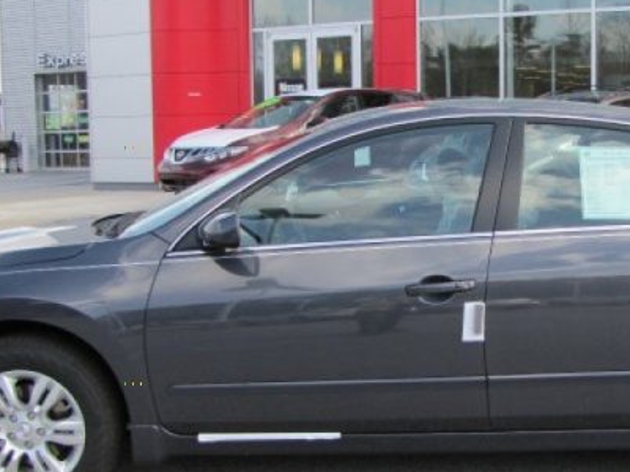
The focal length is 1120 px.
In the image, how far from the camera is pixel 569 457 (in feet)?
16.8

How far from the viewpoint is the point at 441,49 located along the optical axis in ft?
65.9

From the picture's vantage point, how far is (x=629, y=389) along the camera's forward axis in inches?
173

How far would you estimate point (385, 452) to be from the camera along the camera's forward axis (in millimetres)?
4525

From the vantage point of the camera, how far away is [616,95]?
13.1m

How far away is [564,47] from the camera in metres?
19.1

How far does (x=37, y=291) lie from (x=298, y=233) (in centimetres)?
105

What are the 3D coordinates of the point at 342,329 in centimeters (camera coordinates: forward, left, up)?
(441, -11, -37)

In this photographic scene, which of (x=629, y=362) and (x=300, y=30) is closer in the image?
(x=629, y=362)

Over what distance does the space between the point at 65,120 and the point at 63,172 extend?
160 inches

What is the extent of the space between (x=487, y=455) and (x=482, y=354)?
0.99 metres

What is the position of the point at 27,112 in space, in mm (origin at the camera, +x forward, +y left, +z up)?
(39681, 9710, 4165)

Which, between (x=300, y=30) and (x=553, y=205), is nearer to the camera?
(x=553, y=205)

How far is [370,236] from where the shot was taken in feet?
14.9

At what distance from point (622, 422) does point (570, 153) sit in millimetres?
1138

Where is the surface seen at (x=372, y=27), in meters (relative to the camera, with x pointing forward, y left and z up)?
(20.75, -1.07, 3.82)

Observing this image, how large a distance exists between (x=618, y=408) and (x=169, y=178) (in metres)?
12.2

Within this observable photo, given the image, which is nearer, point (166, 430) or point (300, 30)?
point (166, 430)

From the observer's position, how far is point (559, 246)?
14.5 feet

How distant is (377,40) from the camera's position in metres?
20.6

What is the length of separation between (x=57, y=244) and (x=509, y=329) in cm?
192
